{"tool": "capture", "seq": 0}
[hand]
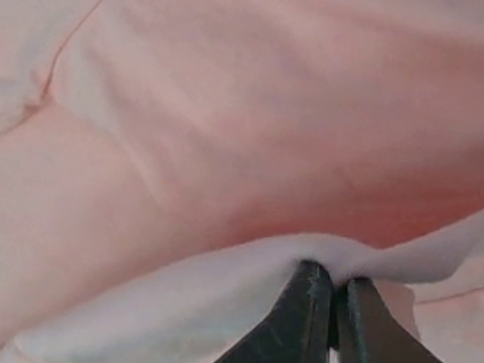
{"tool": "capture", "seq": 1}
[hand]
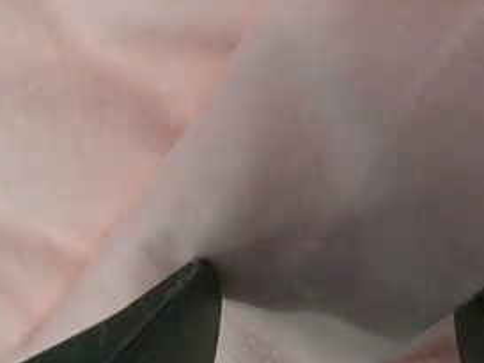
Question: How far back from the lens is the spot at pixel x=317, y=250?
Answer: 5.9 inches

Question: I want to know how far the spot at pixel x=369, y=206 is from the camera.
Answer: 5.5 inches

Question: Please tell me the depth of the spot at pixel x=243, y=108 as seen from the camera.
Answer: 5.7 inches

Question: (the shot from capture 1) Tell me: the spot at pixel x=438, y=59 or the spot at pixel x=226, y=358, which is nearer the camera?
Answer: the spot at pixel x=438, y=59

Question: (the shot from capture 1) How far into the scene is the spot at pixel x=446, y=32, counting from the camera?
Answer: 4.7 inches

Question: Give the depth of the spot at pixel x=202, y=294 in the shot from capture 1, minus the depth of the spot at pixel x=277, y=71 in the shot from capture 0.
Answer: -5.0 inches

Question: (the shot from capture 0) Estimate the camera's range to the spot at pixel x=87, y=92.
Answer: 11.9 inches

